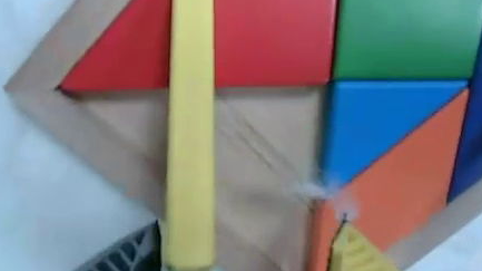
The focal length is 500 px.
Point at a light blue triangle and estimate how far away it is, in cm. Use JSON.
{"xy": [373, 114], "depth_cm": 12.9}
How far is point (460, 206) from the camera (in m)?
0.141
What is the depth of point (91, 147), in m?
0.143
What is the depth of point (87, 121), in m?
0.140
